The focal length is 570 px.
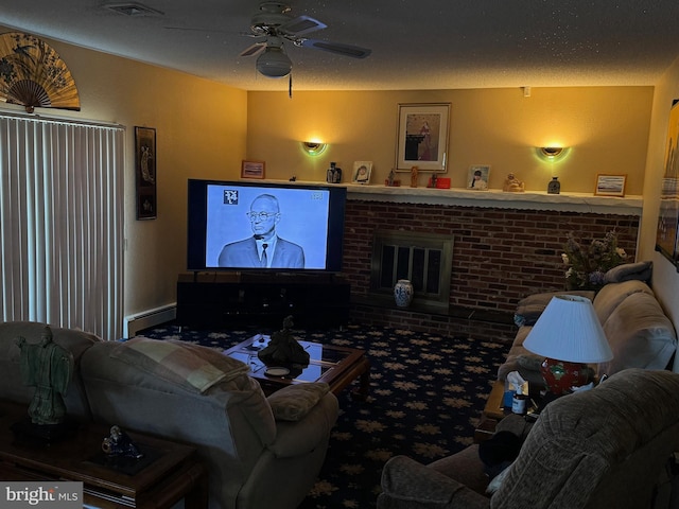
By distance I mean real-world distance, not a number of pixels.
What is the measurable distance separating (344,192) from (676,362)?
11.9 feet

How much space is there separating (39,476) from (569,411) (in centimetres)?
161

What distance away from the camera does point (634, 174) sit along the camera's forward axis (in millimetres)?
5492

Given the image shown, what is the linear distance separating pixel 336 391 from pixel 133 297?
2.89 m

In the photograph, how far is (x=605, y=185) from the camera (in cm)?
550

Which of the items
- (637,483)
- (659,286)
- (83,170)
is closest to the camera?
(637,483)

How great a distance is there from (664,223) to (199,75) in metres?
4.50

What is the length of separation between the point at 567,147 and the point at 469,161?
3.17ft

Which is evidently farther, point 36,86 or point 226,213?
point 226,213

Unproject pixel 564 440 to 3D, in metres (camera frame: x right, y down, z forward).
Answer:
(0.56, 0.46, 1.42)

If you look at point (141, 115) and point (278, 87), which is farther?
point (278, 87)

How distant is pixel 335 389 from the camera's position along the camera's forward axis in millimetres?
3354

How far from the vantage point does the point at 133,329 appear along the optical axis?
540 centimetres

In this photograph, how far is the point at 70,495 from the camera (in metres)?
1.77

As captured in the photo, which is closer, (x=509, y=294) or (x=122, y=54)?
(x=122, y=54)

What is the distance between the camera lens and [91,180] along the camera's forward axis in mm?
4762

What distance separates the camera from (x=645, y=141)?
542cm

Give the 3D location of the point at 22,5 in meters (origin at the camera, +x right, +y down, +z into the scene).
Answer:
(-1.90, -1.49, 3.42)

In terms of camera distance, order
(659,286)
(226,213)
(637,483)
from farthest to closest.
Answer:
1. (226,213)
2. (659,286)
3. (637,483)

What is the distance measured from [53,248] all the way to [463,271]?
3.90 meters

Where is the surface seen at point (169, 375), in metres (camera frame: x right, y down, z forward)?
(-0.56, 0.40, 1.89)

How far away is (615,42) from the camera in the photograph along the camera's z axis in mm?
3707

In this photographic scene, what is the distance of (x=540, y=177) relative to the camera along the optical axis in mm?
5824
